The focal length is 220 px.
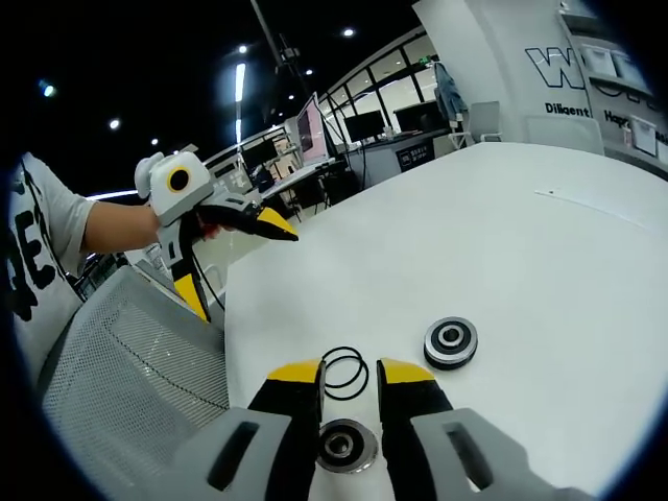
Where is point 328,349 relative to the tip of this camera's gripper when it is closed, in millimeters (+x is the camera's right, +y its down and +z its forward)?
(-19, 29, 75)

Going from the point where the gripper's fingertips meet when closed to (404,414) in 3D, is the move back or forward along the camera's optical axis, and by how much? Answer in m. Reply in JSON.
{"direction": "back", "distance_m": 0.067}

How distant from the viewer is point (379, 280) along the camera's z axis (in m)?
0.265

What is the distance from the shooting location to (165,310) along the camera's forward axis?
0.223 m

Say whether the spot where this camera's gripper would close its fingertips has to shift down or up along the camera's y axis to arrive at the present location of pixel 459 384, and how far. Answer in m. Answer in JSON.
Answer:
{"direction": "down", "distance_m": 0.031}

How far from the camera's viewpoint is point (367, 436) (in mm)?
103

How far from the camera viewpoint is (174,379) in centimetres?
16.8

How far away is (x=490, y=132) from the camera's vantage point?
1577mm

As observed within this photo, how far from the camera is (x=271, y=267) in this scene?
1.355 feet

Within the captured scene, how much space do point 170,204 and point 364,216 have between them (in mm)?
370

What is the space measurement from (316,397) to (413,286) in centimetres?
18.1

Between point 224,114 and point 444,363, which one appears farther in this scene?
point 224,114

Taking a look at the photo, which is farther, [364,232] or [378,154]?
[378,154]

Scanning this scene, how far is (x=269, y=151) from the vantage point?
3.326 meters

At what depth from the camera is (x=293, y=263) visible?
393 mm

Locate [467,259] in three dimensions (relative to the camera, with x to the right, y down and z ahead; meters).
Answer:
(0.145, 0.004, 0.232)

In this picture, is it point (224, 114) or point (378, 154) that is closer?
point (378, 154)

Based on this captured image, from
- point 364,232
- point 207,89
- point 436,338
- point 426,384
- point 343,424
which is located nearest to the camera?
point 426,384

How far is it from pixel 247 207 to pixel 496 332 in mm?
267

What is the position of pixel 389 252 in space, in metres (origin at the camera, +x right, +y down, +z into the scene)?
(0.065, -0.005, 0.309)

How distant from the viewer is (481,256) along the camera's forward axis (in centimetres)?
22.6

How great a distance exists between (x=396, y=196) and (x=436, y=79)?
2.254 metres

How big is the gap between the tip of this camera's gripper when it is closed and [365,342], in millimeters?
72

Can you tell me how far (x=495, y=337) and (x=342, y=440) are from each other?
138 millimetres

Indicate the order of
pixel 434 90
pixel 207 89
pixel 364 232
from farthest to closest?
pixel 207 89, pixel 434 90, pixel 364 232

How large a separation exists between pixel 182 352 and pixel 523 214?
1.712ft

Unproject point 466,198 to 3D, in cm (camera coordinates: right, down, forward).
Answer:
(23.3, -10.9, 36.6)
